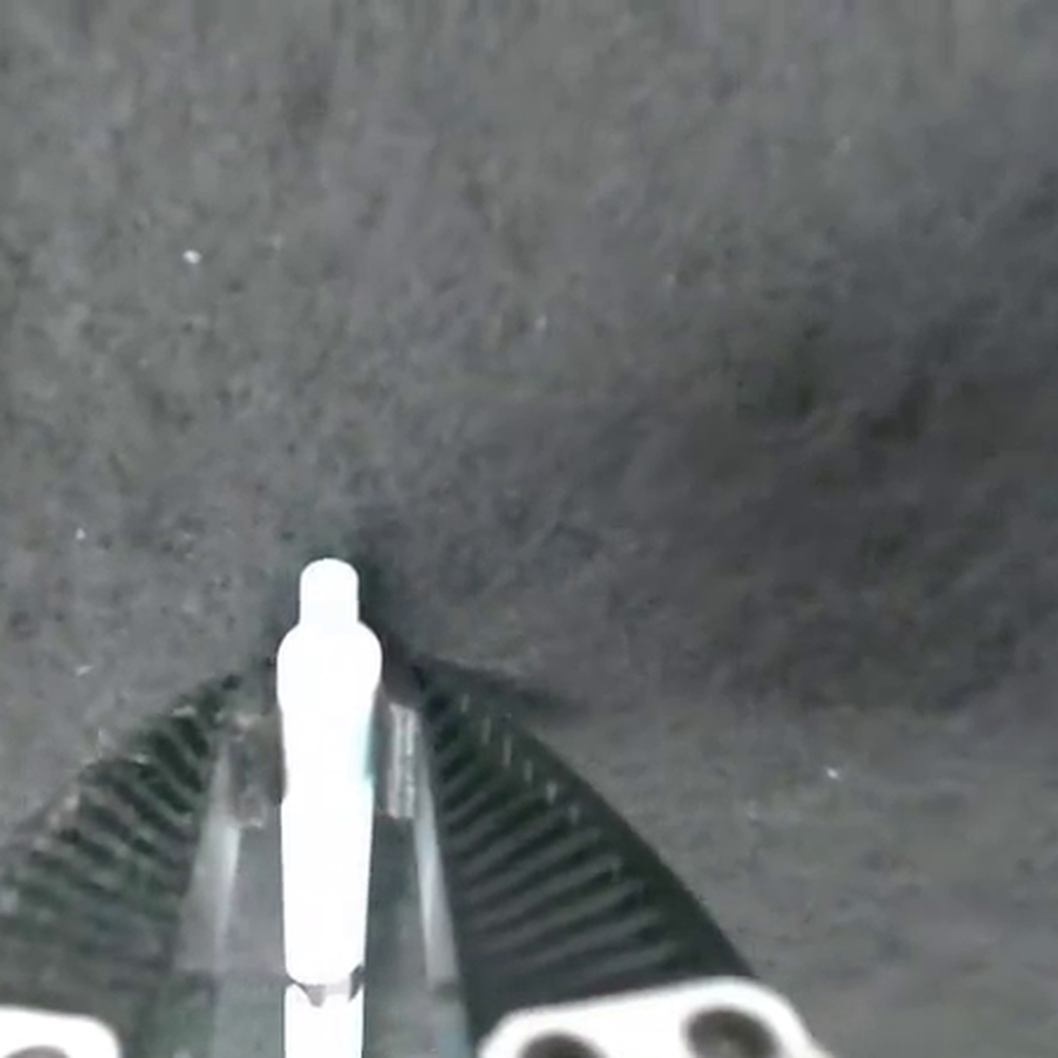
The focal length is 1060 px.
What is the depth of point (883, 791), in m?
0.123
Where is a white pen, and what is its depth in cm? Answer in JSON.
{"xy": [329, 674], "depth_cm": 11.3}
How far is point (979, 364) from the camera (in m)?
0.093
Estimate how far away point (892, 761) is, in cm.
12.1
